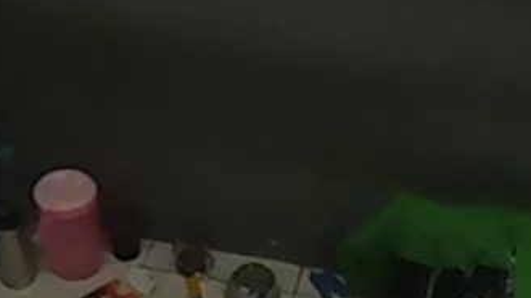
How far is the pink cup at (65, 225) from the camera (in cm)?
175.0
